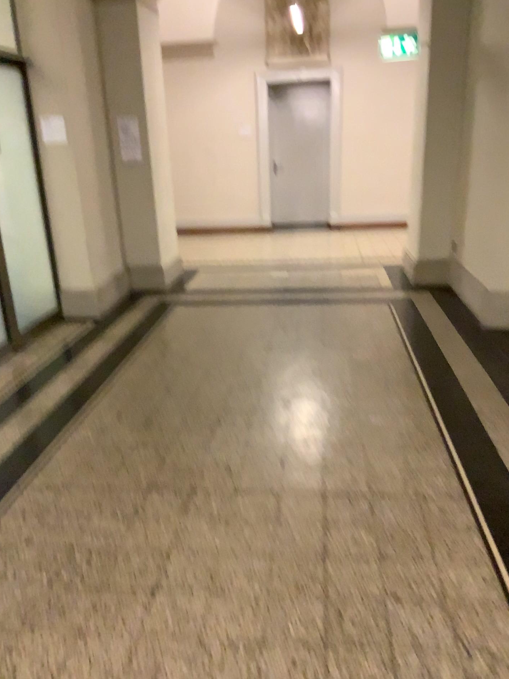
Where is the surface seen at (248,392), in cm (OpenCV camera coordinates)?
(-4, 35, 380)

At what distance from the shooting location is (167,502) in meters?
2.63

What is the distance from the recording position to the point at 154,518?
2.52 m

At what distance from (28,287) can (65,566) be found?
2944mm

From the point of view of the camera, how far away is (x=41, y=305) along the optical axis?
4846mm

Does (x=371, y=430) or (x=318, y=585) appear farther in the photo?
(x=371, y=430)

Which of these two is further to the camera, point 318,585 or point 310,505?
point 310,505

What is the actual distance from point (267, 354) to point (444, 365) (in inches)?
51.7

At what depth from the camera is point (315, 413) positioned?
3.44m

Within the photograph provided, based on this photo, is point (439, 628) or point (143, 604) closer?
point (439, 628)

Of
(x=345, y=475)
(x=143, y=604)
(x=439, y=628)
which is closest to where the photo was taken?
(x=439, y=628)

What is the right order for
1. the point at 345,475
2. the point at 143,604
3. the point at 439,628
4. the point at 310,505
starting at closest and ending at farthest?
the point at 439,628, the point at 143,604, the point at 310,505, the point at 345,475

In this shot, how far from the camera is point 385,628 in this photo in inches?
74.7

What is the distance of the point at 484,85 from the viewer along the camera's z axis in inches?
186

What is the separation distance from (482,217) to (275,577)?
3.83 metres

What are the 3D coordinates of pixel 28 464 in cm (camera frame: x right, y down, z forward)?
(-119, 66, 302)

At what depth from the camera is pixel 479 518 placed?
2.40m

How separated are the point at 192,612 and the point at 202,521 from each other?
52 cm

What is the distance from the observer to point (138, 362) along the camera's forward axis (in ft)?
14.5

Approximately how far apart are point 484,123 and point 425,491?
348cm

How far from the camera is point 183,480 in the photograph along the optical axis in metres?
2.80

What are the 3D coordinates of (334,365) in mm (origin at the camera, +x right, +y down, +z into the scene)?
(582, 188, 4176)

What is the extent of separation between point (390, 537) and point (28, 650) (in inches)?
54.5
